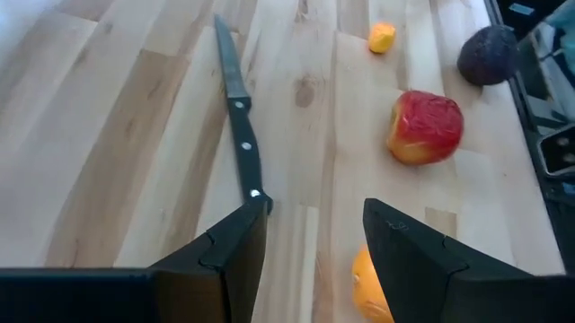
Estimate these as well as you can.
sideways move to the slim dark knife at [241, 126]: 5.0 centimeters left
hand-cam up/down offset from the gripper's centerline to the slim dark knife at [241, 126]: 0.3 centimeters up
fingertip approach distance the slim dark knife at [241, 126]: 13.4 centimeters
